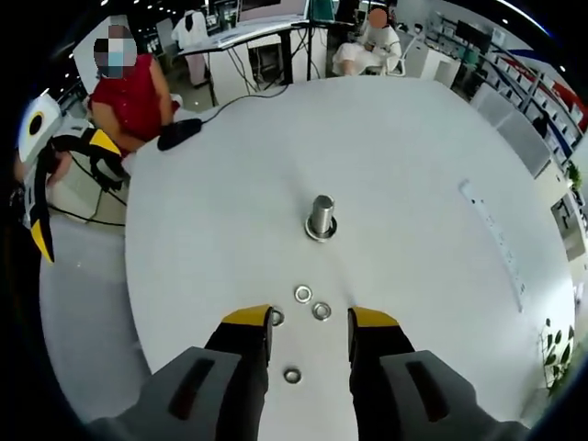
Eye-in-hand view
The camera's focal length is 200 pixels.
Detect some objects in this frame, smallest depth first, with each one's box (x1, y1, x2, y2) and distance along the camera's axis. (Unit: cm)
- silver metal bolt: [305, 195, 336, 243]; 20.1 cm
- silver metal nut: [294, 285, 312, 304]; 20.3 cm
- black computer mouse: [157, 119, 203, 152]; 31.2 cm

